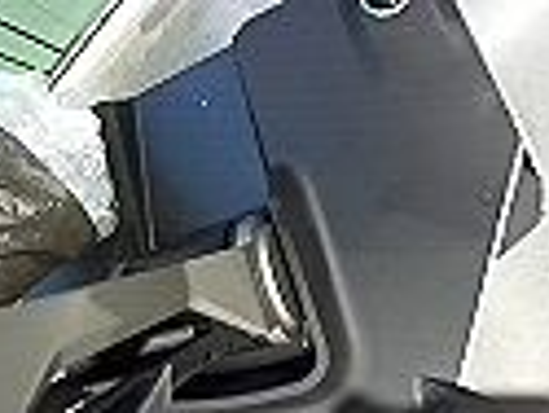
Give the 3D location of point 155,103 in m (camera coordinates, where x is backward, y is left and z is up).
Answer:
(-0.542, 0.166, 0.145)

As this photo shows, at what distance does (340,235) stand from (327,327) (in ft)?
0.286

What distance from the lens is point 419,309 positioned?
35.6 cm

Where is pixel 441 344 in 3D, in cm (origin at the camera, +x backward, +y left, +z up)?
(-34.7, -13.9, -11.7)

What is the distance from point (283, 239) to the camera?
36.6 centimetres

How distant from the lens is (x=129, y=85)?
81.0 centimetres

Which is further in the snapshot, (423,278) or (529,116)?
(529,116)

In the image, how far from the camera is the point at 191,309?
0.242 metres

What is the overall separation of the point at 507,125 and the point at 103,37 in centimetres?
77.9

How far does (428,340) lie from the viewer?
350mm

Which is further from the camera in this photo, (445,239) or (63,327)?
(445,239)

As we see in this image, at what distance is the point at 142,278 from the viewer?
8.37 inches

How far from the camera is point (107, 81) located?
2.696ft

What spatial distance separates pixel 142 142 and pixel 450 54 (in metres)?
0.373

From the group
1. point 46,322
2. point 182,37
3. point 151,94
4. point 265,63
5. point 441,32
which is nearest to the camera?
point 46,322

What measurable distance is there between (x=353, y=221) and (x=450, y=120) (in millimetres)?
126

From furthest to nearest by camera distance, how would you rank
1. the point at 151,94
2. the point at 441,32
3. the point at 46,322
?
1. the point at 151,94
2. the point at 441,32
3. the point at 46,322

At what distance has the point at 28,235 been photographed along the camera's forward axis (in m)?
0.354

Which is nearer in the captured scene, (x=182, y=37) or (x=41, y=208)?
(x=41, y=208)

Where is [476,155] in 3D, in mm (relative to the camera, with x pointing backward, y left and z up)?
(-365, -176, 45)

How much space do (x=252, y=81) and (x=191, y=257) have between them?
21.6 cm

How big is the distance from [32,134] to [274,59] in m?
0.266

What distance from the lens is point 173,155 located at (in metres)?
0.524
